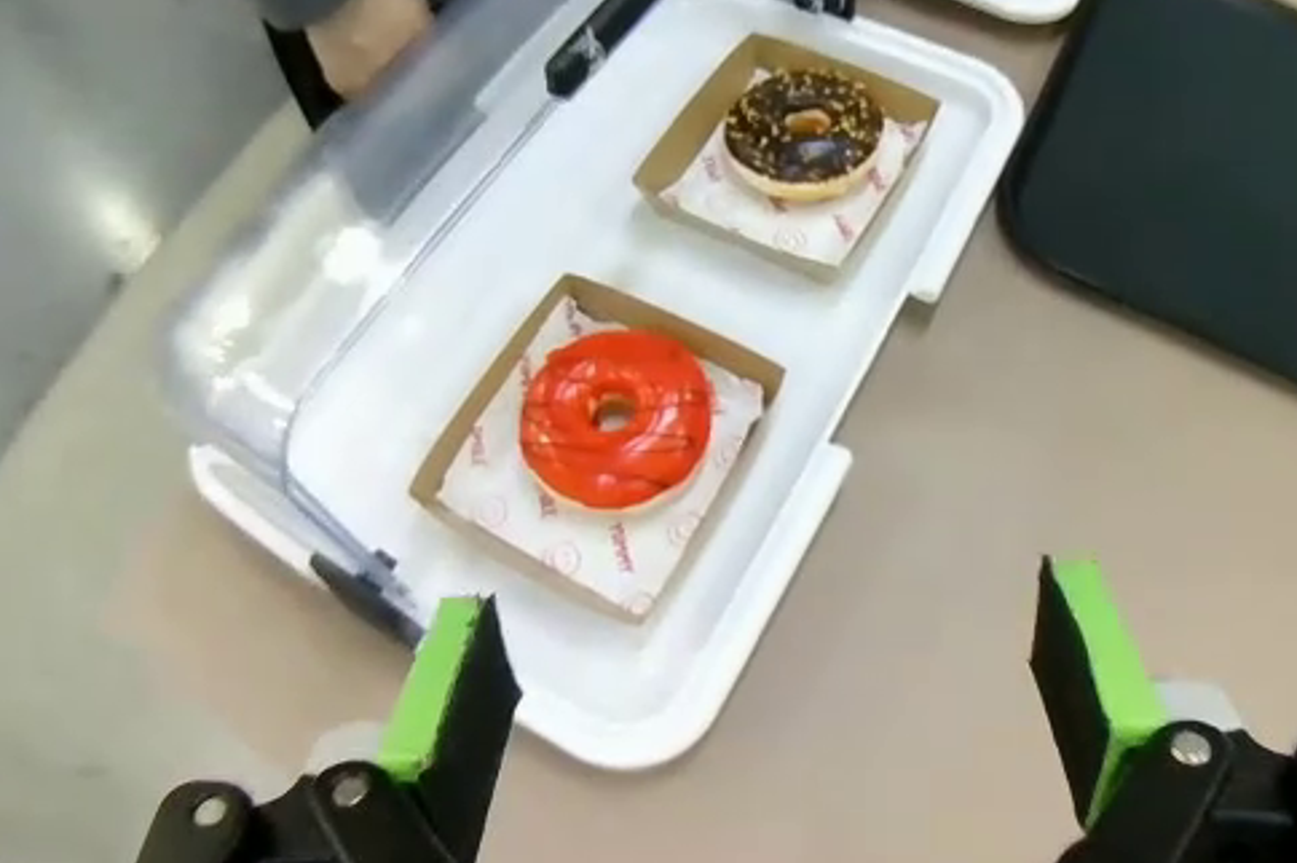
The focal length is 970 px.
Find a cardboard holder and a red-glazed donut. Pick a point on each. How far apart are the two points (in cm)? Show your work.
Cardboard holder: pixel (904, 103), depth ≈ 57.5 cm
Red-glazed donut: pixel (617, 403), depth ≈ 47.6 cm
Gap in the image plane ≈ 23.7 cm
Depth gap = 57.5 − 47.6 = 9.9 cm
Total distance = √(gap in the image plane² + depth gap²) = √(23.7² + 9.9²) = 25.7 cm
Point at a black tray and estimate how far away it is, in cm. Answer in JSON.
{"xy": [1201, 175], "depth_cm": 56.9}
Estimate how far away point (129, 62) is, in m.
1.88
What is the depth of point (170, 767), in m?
1.16
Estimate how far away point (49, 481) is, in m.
1.40
